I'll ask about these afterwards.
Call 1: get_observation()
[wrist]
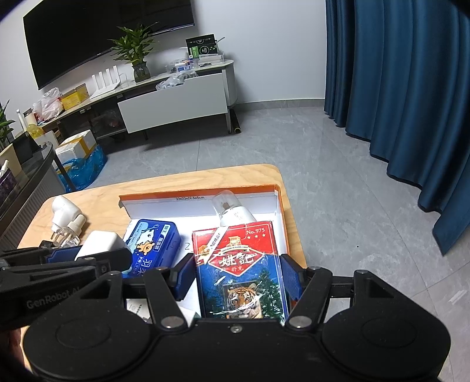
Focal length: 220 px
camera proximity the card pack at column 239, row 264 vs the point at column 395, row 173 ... The card pack at column 239, row 264
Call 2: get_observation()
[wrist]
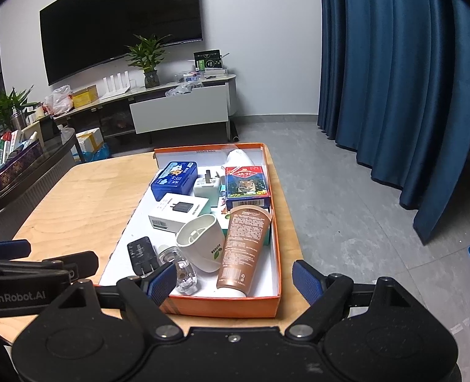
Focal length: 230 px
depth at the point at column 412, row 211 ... 87.1cm
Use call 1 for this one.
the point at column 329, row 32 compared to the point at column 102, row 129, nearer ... The point at column 329, row 32
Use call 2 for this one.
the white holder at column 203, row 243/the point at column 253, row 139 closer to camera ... The white holder at column 203, row 243
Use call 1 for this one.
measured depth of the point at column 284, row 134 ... 127.0cm
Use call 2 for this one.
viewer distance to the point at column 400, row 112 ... 83.1cm
